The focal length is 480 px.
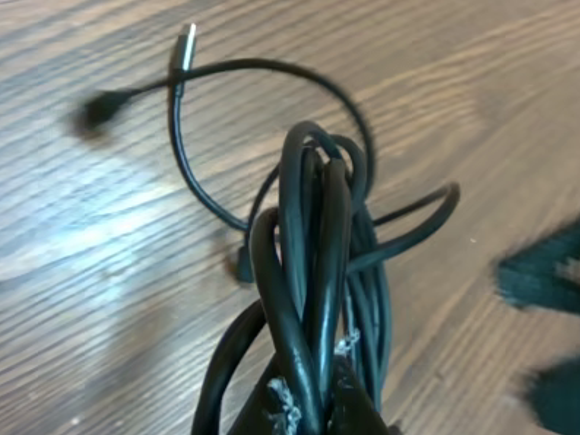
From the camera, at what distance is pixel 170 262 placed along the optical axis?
264mm

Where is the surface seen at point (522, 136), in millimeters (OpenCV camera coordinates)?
(209, -73, 412)

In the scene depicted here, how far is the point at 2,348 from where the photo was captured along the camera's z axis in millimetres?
225

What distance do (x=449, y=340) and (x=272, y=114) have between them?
0.199 metres

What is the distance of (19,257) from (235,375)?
124mm

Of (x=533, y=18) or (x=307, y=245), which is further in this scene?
(x=533, y=18)

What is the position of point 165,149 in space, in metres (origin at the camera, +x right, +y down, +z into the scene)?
(-0.071, -0.039, 0.276)

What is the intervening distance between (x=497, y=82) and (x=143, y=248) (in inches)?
13.27

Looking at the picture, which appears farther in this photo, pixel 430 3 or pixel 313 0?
pixel 430 3

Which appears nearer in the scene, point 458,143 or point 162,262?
point 162,262

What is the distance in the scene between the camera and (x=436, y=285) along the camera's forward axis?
33.7 cm

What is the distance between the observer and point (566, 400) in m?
0.113

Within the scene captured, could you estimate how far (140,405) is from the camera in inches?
9.57

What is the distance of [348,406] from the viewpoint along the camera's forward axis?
6.9cm

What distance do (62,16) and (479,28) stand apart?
342 millimetres

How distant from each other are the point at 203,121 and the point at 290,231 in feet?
0.698

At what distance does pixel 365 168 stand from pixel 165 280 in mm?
156

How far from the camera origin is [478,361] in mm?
338

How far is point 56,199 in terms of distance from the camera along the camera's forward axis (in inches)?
9.72

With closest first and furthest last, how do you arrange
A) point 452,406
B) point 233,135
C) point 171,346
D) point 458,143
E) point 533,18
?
point 171,346, point 233,135, point 452,406, point 458,143, point 533,18

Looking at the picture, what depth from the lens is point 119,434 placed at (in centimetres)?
23.7

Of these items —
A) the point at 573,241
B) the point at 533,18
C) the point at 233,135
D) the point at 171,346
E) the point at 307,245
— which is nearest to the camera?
the point at 307,245

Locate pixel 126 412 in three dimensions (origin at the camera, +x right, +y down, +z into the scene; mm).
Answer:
(-80, 96, 240)
